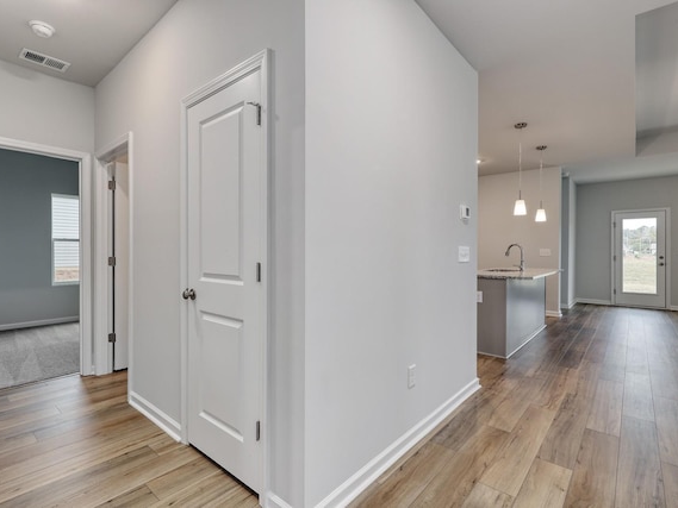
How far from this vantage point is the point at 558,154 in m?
5.80

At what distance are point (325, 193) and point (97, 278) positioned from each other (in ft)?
9.24

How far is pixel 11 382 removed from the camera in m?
3.19

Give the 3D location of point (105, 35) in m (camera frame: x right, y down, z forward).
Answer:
(-1.71, -1.60, 2.58)

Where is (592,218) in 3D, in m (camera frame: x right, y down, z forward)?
(5.72, -0.81, 8.24)

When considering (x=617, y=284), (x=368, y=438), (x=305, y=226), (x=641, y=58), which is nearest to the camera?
(x=305, y=226)

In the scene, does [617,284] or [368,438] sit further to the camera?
[617,284]

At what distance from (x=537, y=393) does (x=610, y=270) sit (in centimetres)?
654

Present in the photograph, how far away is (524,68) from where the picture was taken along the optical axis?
10.1ft

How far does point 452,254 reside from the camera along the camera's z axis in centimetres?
270

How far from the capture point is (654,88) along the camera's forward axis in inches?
153

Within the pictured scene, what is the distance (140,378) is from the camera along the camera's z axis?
2.69 m

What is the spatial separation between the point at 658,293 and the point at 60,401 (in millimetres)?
9900

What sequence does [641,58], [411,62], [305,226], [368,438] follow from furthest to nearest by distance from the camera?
[641,58] → [411,62] → [368,438] → [305,226]

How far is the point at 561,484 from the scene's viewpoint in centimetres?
186

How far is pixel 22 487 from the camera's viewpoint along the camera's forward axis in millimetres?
1802

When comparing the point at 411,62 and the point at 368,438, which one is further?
the point at 411,62

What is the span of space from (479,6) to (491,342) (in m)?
3.27

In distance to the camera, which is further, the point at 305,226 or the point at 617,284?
the point at 617,284

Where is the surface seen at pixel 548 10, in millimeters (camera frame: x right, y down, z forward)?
(1336, -1559, 2324)

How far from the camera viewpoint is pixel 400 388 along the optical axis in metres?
2.13

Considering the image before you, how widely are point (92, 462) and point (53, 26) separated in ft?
9.49

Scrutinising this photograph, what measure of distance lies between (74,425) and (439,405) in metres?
2.53
